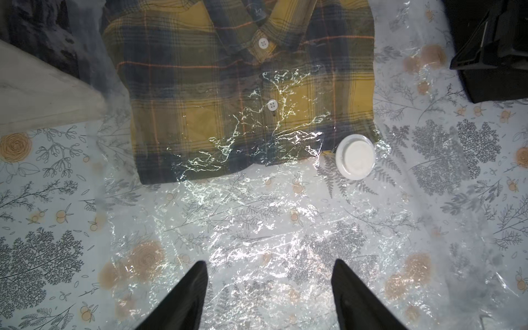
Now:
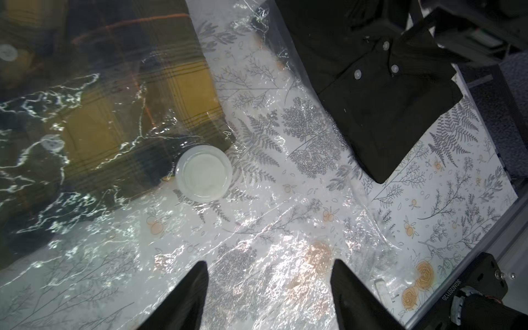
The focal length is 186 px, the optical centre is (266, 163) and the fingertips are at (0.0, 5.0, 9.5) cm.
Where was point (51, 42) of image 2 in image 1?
[296, 41]
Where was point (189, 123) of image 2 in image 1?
[354, 116]
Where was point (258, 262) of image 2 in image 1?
[365, 248]
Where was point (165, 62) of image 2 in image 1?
[353, 68]
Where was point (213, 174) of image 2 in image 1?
[364, 158]
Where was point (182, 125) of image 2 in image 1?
[349, 117]
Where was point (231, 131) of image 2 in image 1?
[378, 131]
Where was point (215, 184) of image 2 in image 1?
[364, 167]
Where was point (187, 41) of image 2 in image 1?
[369, 57]
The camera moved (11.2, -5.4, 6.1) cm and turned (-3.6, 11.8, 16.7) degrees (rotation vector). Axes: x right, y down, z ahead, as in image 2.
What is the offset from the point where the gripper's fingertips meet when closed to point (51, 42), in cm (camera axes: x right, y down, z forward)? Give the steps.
Match in image 1: (296, 41)
Lens distortion: small
Corrected for the turn = (296, 41) rotated by (3.6, -11.8, -16.7) degrees = (218, 25)
Disparity in x = 218 - 51 = 167 px
Pixels from centre = 218 - 266 = -48 px
Depth = (focal length × move right - pixels from centre × move ahead) / disparity = (186 × 11.2 - (-48) × 6.1) / 167 = (2083.2 - (-292.8)) / 167 = 2376 / 167 = 14.2 cm
Right of the camera ≈ -16.5 cm
Down from the camera ≈ -8.7 cm
Offset = (right, down, depth) - fingertips = (-16.5, -8.7, 14.2) - (0.0, 5.0, 9.5) = (-16.5, -13.7, 4.7) cm
Between the fingers? no
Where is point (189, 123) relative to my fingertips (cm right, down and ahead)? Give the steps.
Match in image 1: (354, 116)
Lens distortion: small
Corrected for the turn = (354, 116) rotated by (3.6, -11.8, -16.7) degrees = (295, 90)
Disparity in x = 295 - 189 = 106 px
Pixels from centre = 295 - 266 = 29 px
Depth = (focal length × move right - pixels from centre × move ahead) / disparity = (186 × 11.2 - 29 × 6.1) / 106 = (2083.2 - 176.9) / 106 = 1906.3 / 106 = 18.0 cm
Right of the camera ≈ -7.4 cm
Down from the camera ≈ -3.7 cm
Offset = (right, down, depth) - fingertips = (-7.4, -3.7, 18.0) - (0.0, 5.0, 9.5) = (-7.4, -8.7, 8.5) cm
Between the fingers? no
